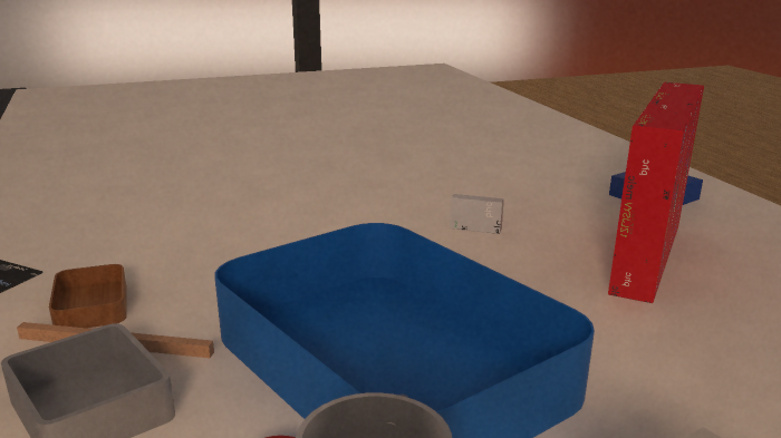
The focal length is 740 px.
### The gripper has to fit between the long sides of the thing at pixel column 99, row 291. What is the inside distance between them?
0.056 meters

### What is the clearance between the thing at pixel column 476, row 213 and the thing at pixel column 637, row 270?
0.133 meters

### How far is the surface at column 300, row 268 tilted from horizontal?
90°

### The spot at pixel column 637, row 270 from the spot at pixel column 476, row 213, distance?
0.202 meters

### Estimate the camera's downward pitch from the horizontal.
21°

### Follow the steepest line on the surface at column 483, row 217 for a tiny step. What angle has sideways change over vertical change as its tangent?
0°

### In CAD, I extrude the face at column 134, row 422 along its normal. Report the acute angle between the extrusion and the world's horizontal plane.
0°

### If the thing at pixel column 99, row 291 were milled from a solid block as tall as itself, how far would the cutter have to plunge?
0.017 meters

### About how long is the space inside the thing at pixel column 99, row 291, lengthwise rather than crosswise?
0.080 meters

